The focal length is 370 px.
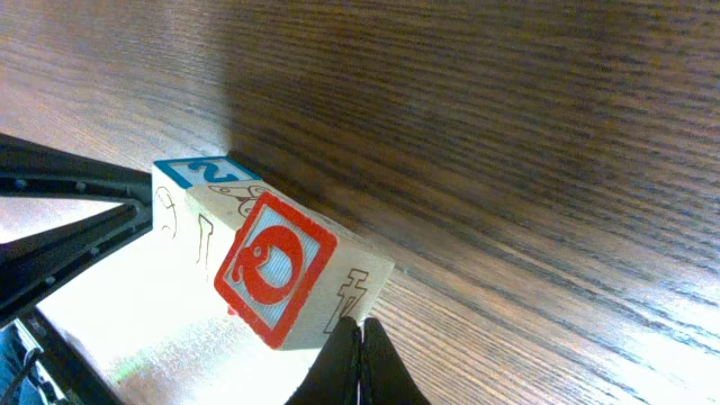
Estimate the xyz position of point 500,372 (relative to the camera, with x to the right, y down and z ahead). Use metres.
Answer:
(0.042, 0.051, 0.107)

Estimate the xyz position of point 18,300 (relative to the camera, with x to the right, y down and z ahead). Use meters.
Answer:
(-0.110, 0.032, 0.118)

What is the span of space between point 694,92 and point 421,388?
11.2 centimetres

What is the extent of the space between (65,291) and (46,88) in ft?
0.752

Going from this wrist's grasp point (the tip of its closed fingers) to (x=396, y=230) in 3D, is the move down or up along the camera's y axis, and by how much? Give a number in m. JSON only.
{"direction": "up", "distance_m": 0.026}

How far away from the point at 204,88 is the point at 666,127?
149 mm

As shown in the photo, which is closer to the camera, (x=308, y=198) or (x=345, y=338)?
(x=345, y=338)

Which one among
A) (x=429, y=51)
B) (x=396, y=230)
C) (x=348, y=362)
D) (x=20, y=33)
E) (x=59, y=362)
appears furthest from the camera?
(x=59, y=362)

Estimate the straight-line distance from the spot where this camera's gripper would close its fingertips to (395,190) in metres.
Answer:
0.043

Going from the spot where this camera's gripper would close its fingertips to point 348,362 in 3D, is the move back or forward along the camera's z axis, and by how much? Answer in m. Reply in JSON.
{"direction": "back", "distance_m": 0.026}

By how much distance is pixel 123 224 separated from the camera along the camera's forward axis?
0.444 feet

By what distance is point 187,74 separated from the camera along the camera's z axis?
0.153 meters

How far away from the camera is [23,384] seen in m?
0.417

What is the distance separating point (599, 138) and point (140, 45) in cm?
18.6

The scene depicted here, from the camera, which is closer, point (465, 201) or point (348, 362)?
point (348, 362)

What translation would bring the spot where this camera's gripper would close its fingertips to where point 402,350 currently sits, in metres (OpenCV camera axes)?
(0.016, 0.017, 0.032)

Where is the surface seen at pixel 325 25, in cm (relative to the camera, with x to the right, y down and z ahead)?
(-0.9, -5.2, 10.8)

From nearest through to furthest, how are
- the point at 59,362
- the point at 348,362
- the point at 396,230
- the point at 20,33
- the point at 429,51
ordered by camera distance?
the point at 348,362
the point at 429,51
the point at 396,230
the point at 20,33
the point at 59,362

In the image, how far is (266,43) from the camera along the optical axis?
123 millimetres

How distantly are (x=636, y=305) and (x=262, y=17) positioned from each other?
13.3 centimetres

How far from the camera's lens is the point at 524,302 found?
0.317 feet

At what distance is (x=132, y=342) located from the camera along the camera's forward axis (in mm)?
294

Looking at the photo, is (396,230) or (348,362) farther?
(396,230)

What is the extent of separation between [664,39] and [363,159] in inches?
2.90

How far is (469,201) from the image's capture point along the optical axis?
0.321 feet

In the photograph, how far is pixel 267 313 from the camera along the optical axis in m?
0.088

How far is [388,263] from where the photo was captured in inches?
3.98
